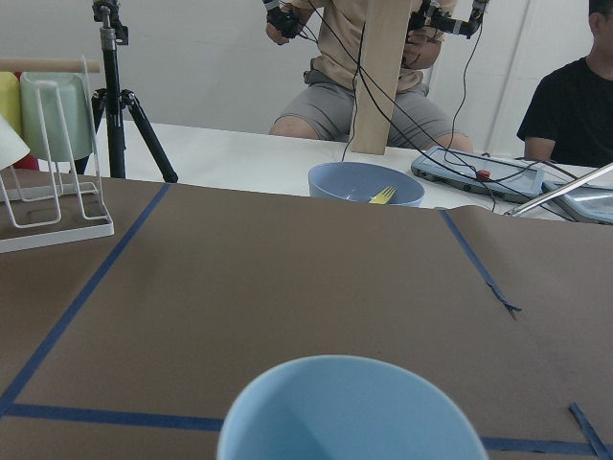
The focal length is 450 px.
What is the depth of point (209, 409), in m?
0.302
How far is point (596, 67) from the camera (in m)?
1.453
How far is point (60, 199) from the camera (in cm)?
53.5
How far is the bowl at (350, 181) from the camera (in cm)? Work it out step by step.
Actual size ≈ 19.6 cm
Edges: (308, 177), (422, 187)
Size in the image = √((422 − 308)² + (187 − 177)²) = 114 px
Depth = focal length × actual size ÷ size in the image = 450 × 19.6 ÷ 114 = 77.4 cm
